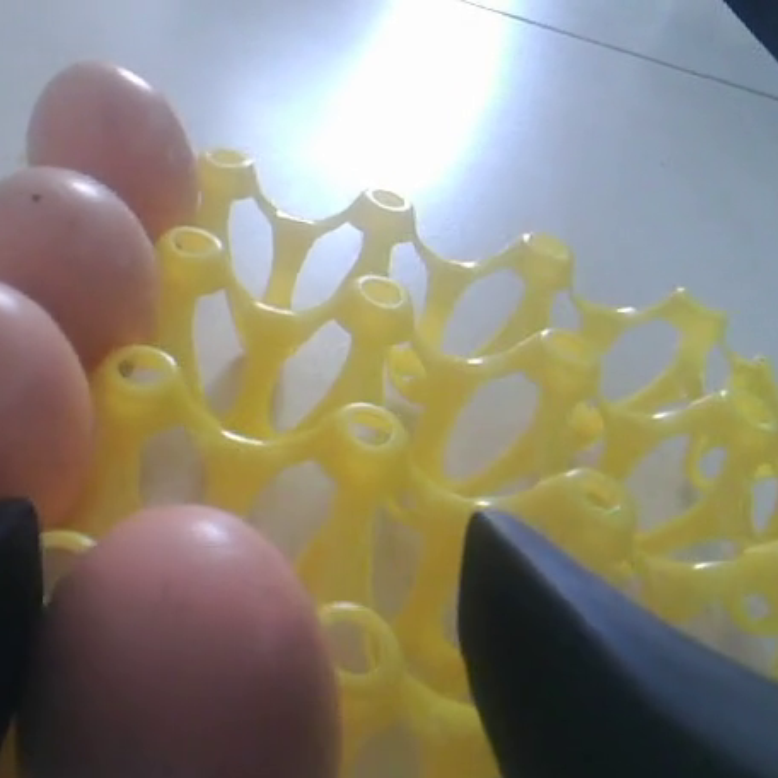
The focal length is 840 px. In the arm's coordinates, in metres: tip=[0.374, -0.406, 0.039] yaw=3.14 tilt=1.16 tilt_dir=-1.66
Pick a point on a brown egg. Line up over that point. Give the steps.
Brown egg: at (176, 667)
Going straight down, the gripper lands at: (278, 595)
Gap right in the picture ≈ -0.015 m
Gap up in the picture ≈ -0.019 m
Picture right, in the arm's axes = (cos(yaw), sin(yaw)) = (cos(3.14), sin(3.14)) = (-1.000, 0.002)
Picture up, in the arm's axes = (-sin(yaw), cos(yaw)) = (-0.002, -1.000)
Move = gap right × picture right + gap up × picture up = -0.015 × (-1.000, 0.002) + (-0.019) × (-0.002, -1.000) = (0.015, 0.019) m
Goal = tip + move = (0.374, -0.406) + (0.015, 0.019) = (0.389, -0.387) m
Length of the move = √(0.015² + 0.019²) = 0.024 m
Lined up to begin with (within 0.02 m)? 0.024 ≥ 0.02, so no
